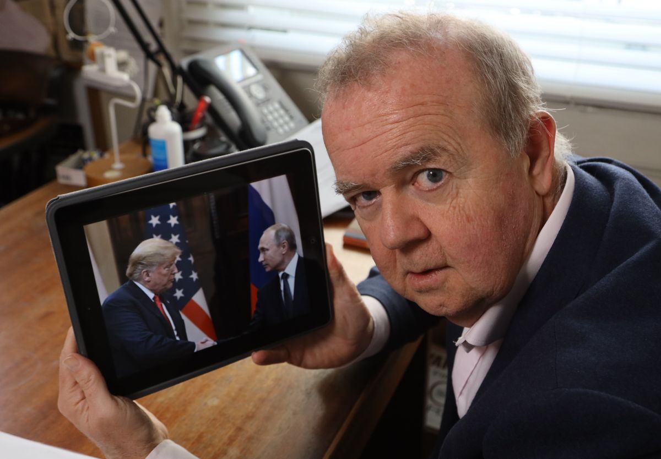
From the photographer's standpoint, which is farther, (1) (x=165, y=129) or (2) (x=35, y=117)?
(2) (x=35, y=117)

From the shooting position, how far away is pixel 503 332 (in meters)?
0.90

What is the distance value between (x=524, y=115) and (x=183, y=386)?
626 millimetres

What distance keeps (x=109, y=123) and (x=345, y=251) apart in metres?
1.40

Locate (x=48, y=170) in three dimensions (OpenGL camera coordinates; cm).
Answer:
(-115, 24, -263)

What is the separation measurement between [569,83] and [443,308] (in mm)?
1068

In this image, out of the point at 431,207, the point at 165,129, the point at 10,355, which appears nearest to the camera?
the point at 431,207

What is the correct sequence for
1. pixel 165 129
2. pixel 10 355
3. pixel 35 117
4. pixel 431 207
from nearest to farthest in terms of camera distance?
1. pixel 431 207
2. pixel 10 355
3. pixel 165 129
4. pixel 35 117

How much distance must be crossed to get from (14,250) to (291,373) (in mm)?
677

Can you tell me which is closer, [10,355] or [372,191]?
[372,191]

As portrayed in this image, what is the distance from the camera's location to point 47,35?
230 centimetres

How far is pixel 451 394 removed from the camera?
105cm

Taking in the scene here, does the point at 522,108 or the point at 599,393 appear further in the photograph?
the point at 522,108

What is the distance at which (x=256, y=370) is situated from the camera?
102cm

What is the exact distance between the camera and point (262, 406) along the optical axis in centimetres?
94

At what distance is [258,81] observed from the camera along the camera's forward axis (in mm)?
1746

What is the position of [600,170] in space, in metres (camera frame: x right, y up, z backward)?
(0.39, 0.09, -0.94)

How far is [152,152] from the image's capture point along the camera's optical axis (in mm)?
1476

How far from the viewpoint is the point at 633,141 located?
1652mm

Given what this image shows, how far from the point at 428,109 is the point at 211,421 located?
53cm

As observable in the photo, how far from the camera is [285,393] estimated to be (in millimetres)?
970

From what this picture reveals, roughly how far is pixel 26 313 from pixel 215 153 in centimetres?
59

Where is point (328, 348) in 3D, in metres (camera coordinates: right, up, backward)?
(0.00, -0.18, -0.98)
